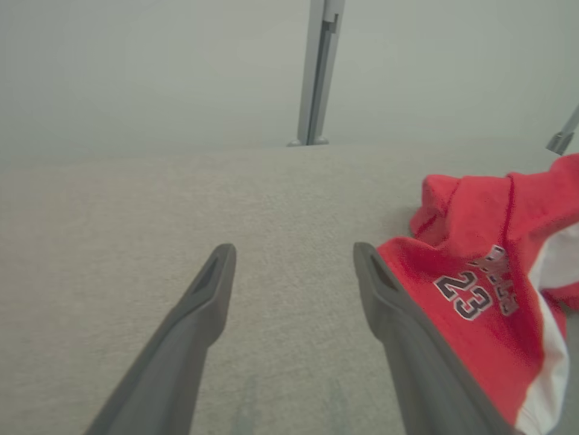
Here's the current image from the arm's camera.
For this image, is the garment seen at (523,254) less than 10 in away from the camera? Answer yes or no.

yes

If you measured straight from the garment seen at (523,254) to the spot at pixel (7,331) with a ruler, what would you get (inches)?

13.2

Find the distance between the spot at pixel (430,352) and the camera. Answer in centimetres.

6.3

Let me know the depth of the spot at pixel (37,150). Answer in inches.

22.0

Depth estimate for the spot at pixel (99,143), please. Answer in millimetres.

589

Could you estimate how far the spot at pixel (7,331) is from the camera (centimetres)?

17.6

